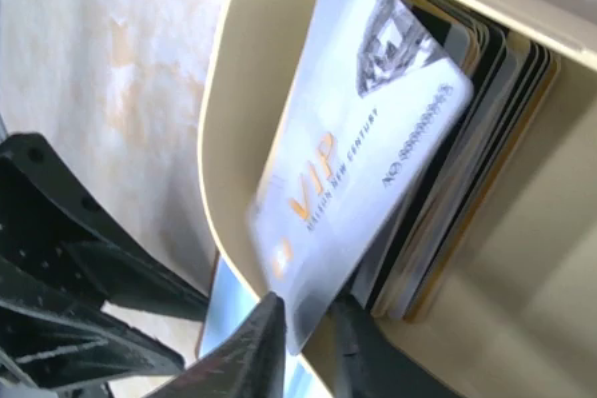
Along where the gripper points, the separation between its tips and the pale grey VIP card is 1.9 centimeters.
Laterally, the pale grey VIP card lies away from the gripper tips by 1.5 centimeters right.
